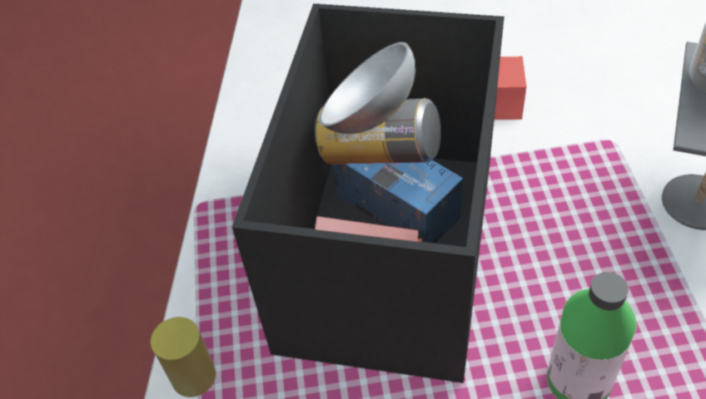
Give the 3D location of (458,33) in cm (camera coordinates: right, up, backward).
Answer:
(10.9, 17.2, -82.7)

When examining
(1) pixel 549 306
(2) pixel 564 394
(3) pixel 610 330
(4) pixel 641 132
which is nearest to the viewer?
(3) pixel 610 330

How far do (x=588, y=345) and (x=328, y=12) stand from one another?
42.3 cm

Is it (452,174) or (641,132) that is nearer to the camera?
(452,174)

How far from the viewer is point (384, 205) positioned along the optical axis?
889 millimetres

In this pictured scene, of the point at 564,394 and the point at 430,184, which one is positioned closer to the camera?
the point at 564,394

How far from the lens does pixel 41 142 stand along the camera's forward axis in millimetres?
2345

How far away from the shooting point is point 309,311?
0.743m

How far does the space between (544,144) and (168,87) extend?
1.697 meters

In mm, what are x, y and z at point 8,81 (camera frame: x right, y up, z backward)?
(-1090, 373, -2528)

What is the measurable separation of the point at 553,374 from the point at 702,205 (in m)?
0.297

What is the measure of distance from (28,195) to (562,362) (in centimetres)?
184.9

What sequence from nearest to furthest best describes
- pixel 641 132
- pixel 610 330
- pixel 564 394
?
1. pixel 610 330
2. pixel 564 394
3. pixel 641 132

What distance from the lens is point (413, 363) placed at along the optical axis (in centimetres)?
78.3

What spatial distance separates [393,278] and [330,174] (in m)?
0.327

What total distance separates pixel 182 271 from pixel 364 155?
0.252 m

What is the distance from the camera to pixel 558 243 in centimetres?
89.3

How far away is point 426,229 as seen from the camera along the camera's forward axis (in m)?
0.859

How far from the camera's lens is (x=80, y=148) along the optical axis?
2.319 meters

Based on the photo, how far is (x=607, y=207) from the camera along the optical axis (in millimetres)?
921

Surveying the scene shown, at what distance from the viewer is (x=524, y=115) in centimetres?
102.5

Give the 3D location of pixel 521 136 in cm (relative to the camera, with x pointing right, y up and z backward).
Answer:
(21.2, 7.9, -100.2)

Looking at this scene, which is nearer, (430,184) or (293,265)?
(293,265)
